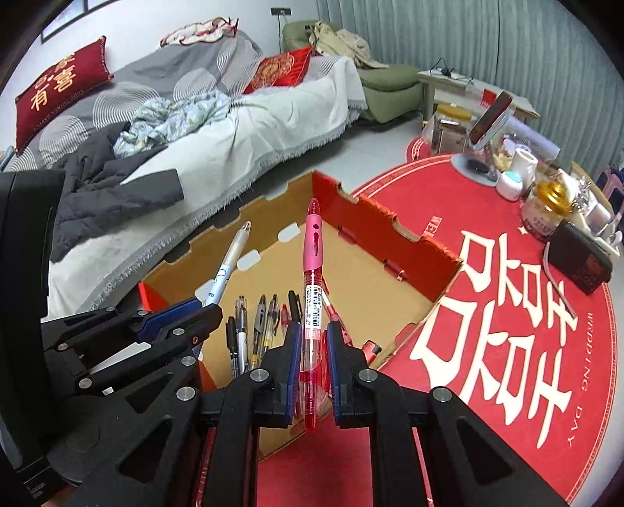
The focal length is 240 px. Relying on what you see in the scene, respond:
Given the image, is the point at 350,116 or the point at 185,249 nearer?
the point at 185,249

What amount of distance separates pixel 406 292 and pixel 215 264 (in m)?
0.261

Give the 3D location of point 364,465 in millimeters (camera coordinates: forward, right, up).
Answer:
(180, 52, -205)

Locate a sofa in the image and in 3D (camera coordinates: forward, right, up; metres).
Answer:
(250, 117), at (0.821, -0.262, 0.608)

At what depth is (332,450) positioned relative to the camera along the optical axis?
19.5 cm

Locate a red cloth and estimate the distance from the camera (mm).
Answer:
[488, 218], 364 mm

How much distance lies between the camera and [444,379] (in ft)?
0.735

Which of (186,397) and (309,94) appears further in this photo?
(309,94)

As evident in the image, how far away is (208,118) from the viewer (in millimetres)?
798

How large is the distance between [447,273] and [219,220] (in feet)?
3.503

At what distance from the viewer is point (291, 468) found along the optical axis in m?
0.185

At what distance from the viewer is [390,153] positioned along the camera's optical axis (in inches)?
53.60

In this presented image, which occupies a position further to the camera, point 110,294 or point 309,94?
point 309,94

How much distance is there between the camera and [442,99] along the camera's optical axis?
101.4 centimetres

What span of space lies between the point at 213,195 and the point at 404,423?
3.042 ft

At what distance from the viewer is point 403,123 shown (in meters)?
1.682

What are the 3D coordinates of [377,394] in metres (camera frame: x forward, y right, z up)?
(0.069, 0.021, -0.042)

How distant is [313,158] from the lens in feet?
4.488

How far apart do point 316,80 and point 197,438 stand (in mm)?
1495
